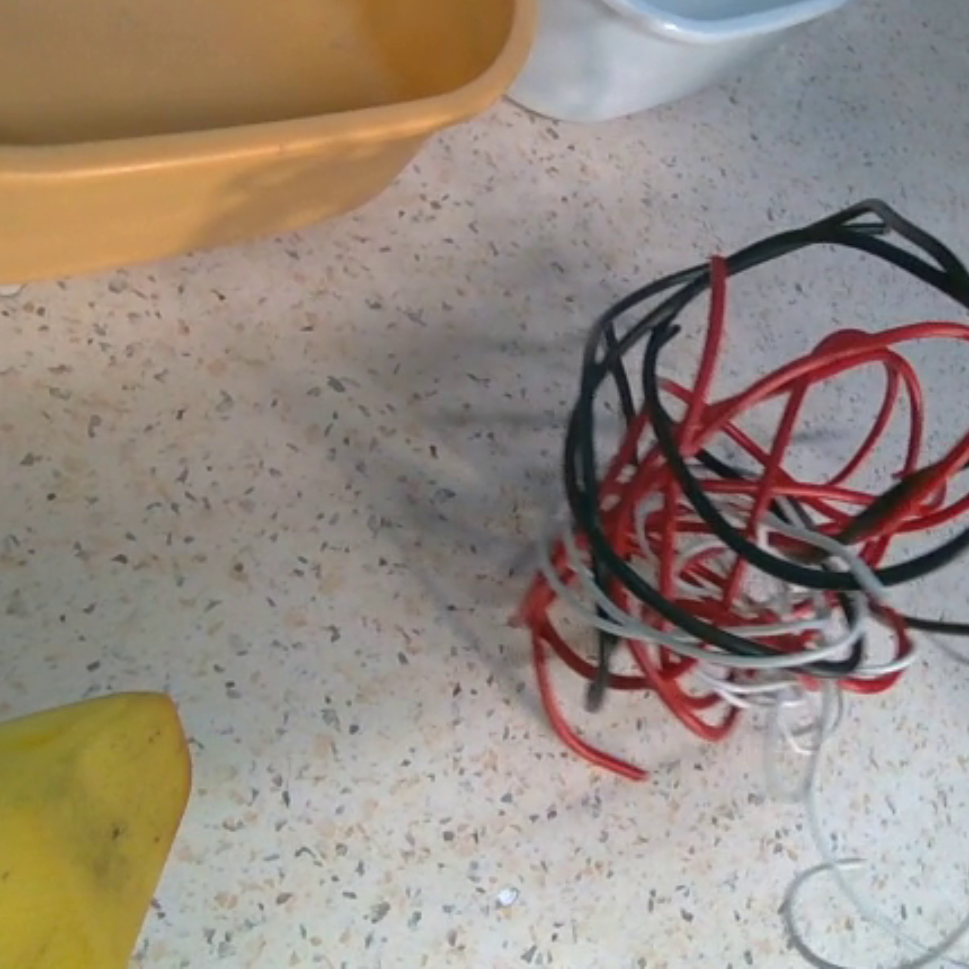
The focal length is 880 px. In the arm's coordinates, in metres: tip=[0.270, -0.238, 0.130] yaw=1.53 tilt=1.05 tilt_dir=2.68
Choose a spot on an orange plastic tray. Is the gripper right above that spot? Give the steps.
Orange plastic tray: at (136, 73)
Going straight down, the gripper lands at: (291, 792)
Error right in the picture ≈ -0.066 m
Error up in the picture ≈ 0.158 m
Picture right, in the arm's axes = (cos(yaw), sin(yaw)) = (cos(1.53), sin(1.53)) = (0.041, 0.999)
Picture up, in the arm's axes = (-sin(yaw), cos(yaw)) = (-0.999, 0.041)
Move = error right × picture right + error up × picture up = -0.066 × (0.041, 0.999) + 0.158 × (-0.999, 0.041) = (-0.161, -0.059) m
Goal = tip + move = (0.270, -0.238) + (-0.161, -0.059) = (0.109, -0.297) m
Length of the move = √((-0.161)² + (-0.059)²) = 0.171 m
Lined up (within 0.02 m)? 0.171 ≥ 0.02, so no
